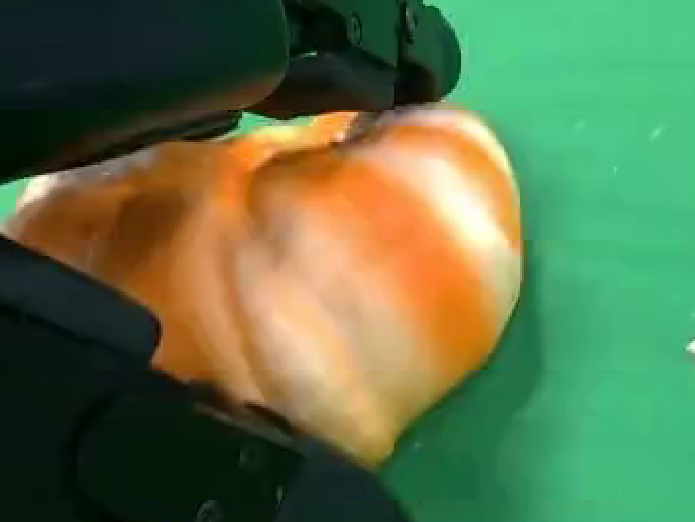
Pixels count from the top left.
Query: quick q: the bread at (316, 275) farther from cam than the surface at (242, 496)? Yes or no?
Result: Yes.
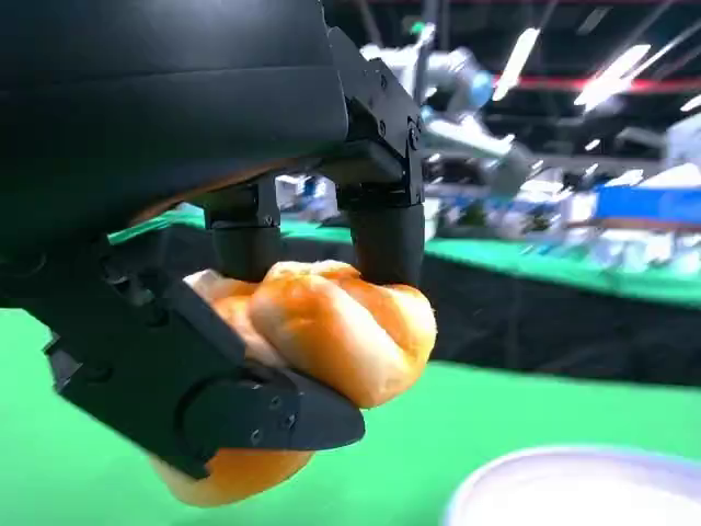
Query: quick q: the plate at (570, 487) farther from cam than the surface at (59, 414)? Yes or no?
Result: No.
